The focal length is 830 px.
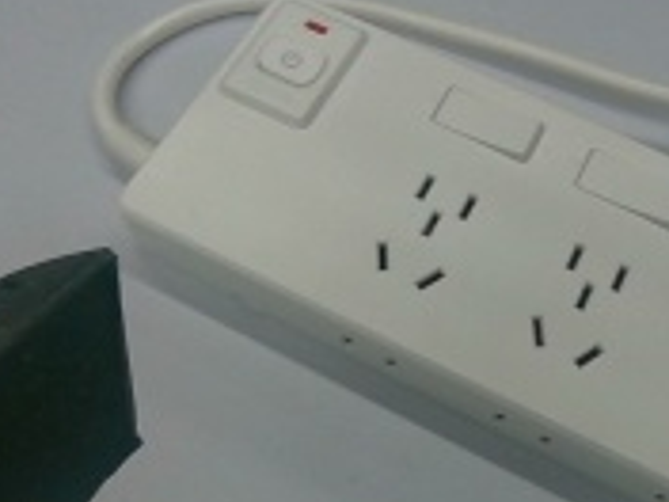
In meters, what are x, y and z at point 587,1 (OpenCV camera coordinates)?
(0.088, -0.087, 0.275)

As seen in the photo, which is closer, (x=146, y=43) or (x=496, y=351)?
(x=496, y=351)

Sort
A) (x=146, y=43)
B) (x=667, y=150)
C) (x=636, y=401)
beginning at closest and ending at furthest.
(x=636, y=401) < (x=667, y=150) < (x=146, y=43)

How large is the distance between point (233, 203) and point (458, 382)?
75mm

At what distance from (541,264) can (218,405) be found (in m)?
0.092

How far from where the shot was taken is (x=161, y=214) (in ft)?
0.730

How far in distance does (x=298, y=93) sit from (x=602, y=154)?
8.6 centimetres

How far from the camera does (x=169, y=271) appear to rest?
0.242 m

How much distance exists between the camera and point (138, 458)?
0.220 meters

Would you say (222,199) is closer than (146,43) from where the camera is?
Yes

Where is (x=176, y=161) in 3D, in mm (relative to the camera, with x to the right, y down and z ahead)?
(-41, -24, 228)

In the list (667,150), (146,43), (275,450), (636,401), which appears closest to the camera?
(636,401)

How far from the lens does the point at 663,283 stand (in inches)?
8.08

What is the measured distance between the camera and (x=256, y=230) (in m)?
0.219

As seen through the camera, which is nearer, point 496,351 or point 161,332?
point 496,351

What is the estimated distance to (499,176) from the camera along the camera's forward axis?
22.1cm

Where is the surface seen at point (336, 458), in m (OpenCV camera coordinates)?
(0.001, 0.053, 0.217)

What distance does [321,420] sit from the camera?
0.222 m

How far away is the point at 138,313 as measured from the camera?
23.7cm

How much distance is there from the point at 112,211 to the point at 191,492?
8.5cm

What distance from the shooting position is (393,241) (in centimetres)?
21.5

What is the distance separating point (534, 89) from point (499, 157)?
0.157ft
